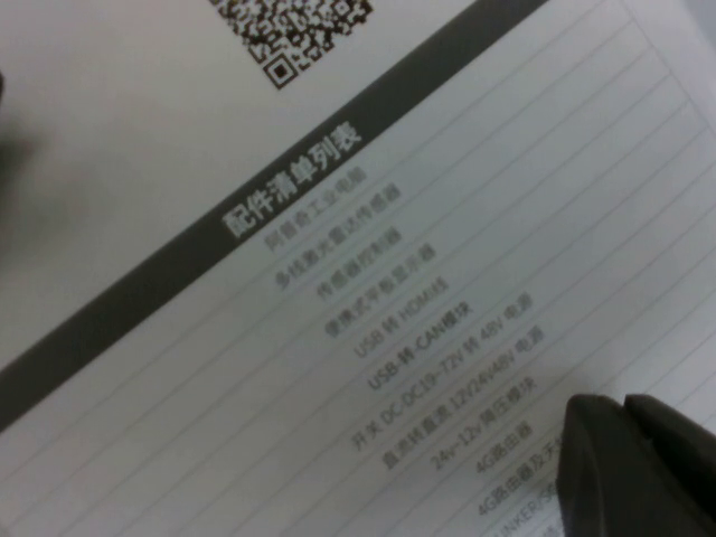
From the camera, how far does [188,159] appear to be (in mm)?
117

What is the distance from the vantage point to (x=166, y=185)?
0.383 feet

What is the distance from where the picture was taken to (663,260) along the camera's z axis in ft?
0.43

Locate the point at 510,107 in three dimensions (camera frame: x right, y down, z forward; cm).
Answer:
(2.9, -3.2, 12.7)

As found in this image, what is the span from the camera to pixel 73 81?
11.6 centimetres

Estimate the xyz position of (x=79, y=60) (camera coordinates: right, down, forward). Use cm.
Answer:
(-4.7, -3.7, 11.6)

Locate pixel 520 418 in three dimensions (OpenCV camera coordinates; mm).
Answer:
(31, 26, 126)

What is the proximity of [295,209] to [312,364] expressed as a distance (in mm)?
28

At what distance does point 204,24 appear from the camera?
11.9 centimetres

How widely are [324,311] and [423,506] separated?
0.04 m

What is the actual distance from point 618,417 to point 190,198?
77 millimetres

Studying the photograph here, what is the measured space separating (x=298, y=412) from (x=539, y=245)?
54mm

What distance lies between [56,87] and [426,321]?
75 mm

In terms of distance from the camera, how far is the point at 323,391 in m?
0.12

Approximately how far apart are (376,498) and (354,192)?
0.06m

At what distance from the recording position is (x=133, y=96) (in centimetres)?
11.7

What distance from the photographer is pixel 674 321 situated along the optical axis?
0.13 meters

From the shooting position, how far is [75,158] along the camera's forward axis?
0.12 m
